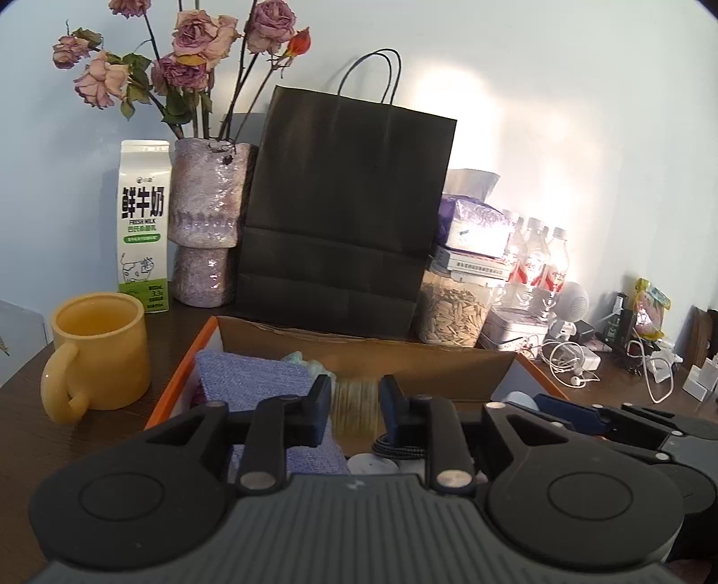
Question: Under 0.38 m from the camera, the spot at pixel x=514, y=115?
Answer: No

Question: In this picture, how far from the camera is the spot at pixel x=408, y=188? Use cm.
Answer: 42.7 cm

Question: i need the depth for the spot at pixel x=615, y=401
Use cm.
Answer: 41.0 cm

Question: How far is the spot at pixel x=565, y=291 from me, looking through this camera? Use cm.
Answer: 58.3 cm

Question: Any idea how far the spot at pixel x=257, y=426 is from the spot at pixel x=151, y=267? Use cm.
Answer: 40.3 cm

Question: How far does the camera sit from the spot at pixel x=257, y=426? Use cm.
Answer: 8.0 cm

